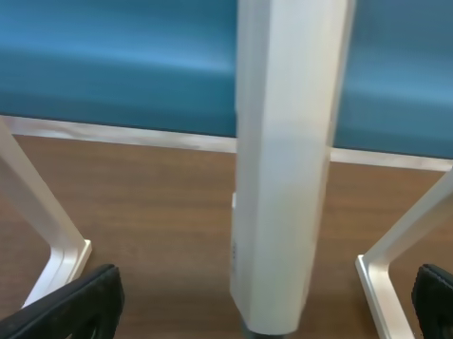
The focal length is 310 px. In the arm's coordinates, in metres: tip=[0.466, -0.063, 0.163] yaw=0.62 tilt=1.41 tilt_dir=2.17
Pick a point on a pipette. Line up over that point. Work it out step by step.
Pipette: at (289, 161)
Spot straight below the gripper: (269, 268)
Gap right in the picture ≈ -0.002 m
Gap up in the picture ≈ -0.004 m
Picture right, in the arm's axes = (cos(yaw), sin(yaw)) = (cos(0.62), sin(0.62)) = (0.814, 0.581)
Picture up, in the arm's axes = (-sin(yaw), cos(yaw)) = (-0.581, 0.814)
Move = gap right · picture right + gap up · picture up = -0.002 · (0.814, 0.581) + (-0.004) · (-0.581, 0.814) = (0.001, -0.004) m
Goal = tip + move = (0.466, -0.063) + (0.001, -0.004) = (0.467, -0.067) m
Distance to move = √(0.001² + (-0.004)²) = 0.004 m
Already lined up (within 0.02 m)? 0.004 < 0.02, so yes
